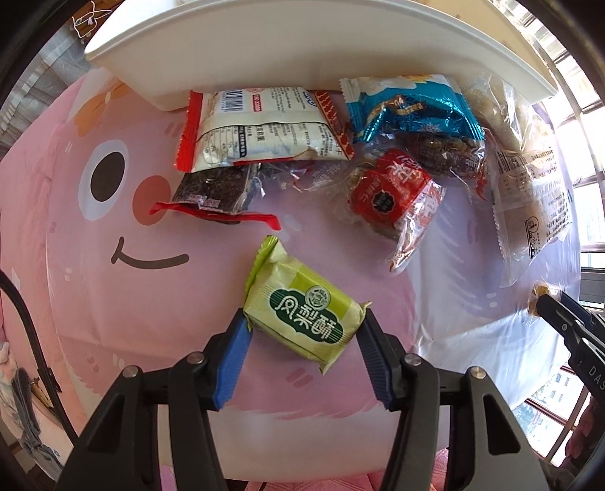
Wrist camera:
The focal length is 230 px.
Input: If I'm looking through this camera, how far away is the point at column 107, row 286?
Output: 127 mm
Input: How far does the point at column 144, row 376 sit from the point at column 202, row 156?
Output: 95 mm
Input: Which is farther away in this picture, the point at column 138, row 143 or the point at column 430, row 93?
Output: the point at column 138, row 143
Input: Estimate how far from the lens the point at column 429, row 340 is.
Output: 132 mm
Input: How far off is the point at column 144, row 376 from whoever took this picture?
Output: 63 mm
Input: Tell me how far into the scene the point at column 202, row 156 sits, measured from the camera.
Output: 92 mm
